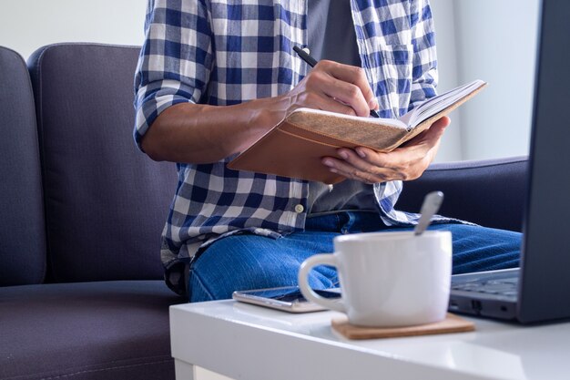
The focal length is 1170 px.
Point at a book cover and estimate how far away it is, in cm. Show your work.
Position in the image: (337, 133)
Endpoints: (228, 166), (484, 86)
Size in the image = √((484 - 228)² + (166 - 86)²) = 268 px
Actual size ≈ 27.7 cm
Depth = focal length × actual size / size in the image = 1170 × 27.7 / 268 = 120.9 cm
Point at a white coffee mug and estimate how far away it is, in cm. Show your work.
Position in the image: (388, 278)
Endpoints: (299, 280), (450, 276)
Size in the image = √((450 - 299)² + (280 - 276)²) = 151 px
Actual size ≈ 11.0 cm
Depth = focal length × actual size / size in the image = 1170 × 11.0 / 151 = 85.2 cm
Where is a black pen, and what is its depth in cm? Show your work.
Position in the image: (312, 65)
Endpoints: (293, 46), (379, 117)
Size in the image = √((379 - 293)² + (117 - 46)²) = 112 px
Actual size ≈ 13.6 cm
Depth = focal length × actual size / size in the image = 1170 × 13.6 / 112 = 142.1 cm
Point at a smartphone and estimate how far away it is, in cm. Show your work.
Position in the image: (284, 298)
Endpoints: (232, 297), (339, 298)
Size in the image = √((339 - 232)² + (298 - 297)²) = 107 px
Actual size ≈ 9.5 cm
Depth = focal length × actual size / size in the image = 1170 × 9.5 / 107 = 103.9 cm
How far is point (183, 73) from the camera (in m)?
1.491
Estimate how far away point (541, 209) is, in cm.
80.8
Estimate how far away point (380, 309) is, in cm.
85.2
